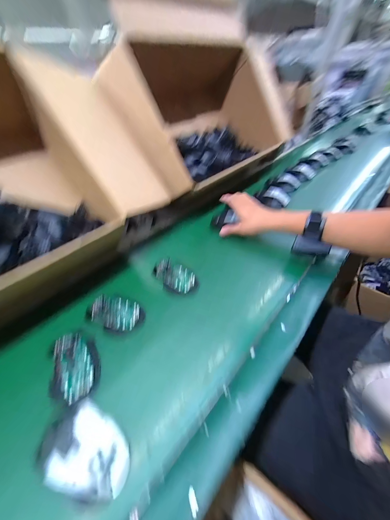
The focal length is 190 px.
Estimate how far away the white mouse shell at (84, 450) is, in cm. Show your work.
Edge pixels: (84, 398), (84, 502)
Real size ≈ 12.5 cm
Apparent size = 502 - 398 = 104 px
Depth = focal length * real size / apparent size = 190 * 12.5 / 104 = 22.8 cm
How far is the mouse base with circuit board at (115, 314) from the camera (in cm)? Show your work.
Edge pixels: (87, 308), (142, 322)
Real size ≈ 11.0 cm
Apparent size = sqrt((142 - 87)^2 + (322 - 308)^2) = 57 px
Depth = focal length * real size / apparent size = 190 * 11.0 / 57 = 36.7 cm
